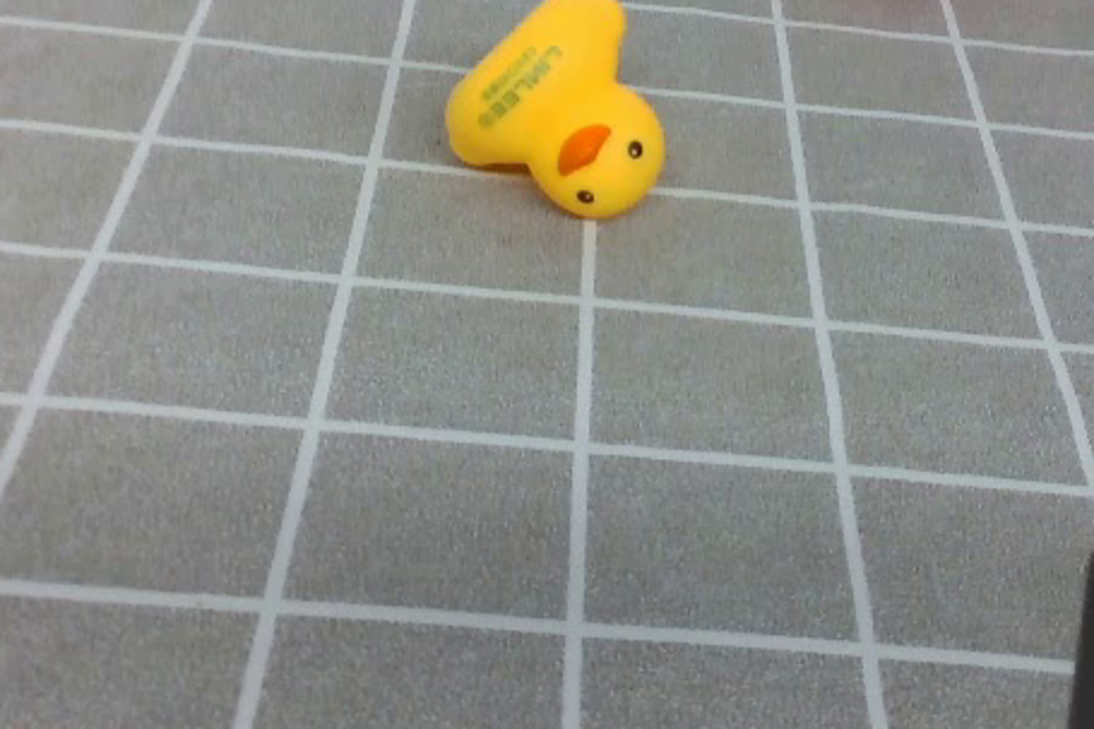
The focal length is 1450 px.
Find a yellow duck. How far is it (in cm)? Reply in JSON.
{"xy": [544, 107], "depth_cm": 30.8}
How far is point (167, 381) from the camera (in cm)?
27.3
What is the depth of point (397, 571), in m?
0.247
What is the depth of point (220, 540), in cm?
24.8
